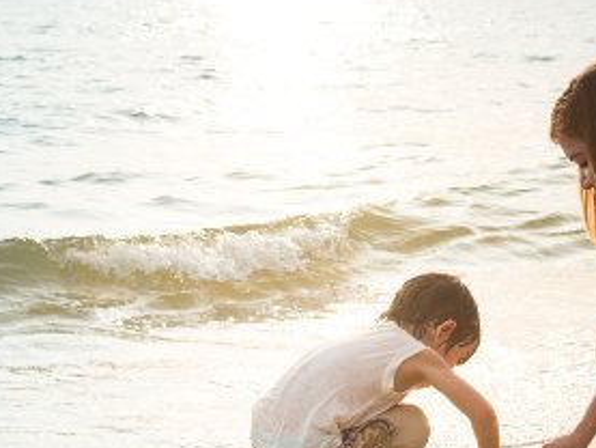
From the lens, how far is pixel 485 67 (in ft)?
104

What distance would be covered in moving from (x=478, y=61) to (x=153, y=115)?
15.2m

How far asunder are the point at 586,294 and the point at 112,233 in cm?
397

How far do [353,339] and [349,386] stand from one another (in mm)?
159

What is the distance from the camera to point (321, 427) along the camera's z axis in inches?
164

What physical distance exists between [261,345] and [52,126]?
1232 cm

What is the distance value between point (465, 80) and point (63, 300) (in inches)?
798

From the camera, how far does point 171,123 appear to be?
1992cm

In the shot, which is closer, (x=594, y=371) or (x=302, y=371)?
(x=302, y=371)

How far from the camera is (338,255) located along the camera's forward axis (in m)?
10.1

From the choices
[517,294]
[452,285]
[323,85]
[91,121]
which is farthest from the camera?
[323,85]

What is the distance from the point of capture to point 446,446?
520 cm

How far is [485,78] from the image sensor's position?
1114 inches

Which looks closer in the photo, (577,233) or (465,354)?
(465,354)

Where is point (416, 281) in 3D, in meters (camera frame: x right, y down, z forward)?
(0.39, 0.19, 4.30)

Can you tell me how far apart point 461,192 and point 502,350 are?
5.89m

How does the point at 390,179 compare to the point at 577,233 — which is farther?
the point at 390,179

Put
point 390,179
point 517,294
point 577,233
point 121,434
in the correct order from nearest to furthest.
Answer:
1. point 121,434
2. point 517,294
3. point 577,233
4. point 390,179

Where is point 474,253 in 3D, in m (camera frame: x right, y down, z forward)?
(1.37, 0.23, 10.22)

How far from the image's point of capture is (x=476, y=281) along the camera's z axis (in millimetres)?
9103

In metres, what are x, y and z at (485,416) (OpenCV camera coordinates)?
(0.59, 0.61, 4.12)

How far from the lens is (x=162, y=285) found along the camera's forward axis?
8954 millimetres

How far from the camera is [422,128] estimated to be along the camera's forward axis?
746 inches
